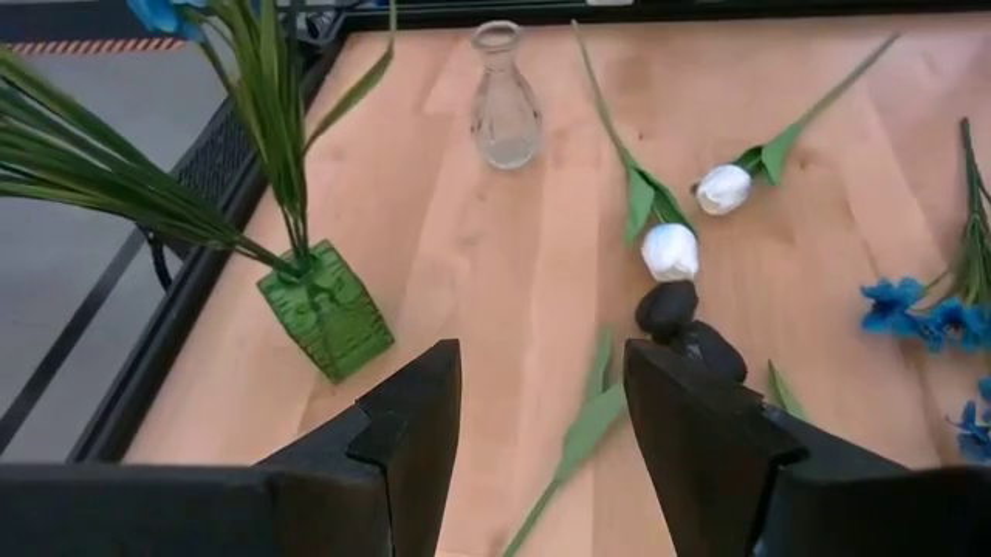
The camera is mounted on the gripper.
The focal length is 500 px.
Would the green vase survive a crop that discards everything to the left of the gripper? no
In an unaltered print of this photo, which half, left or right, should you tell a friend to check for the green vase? left
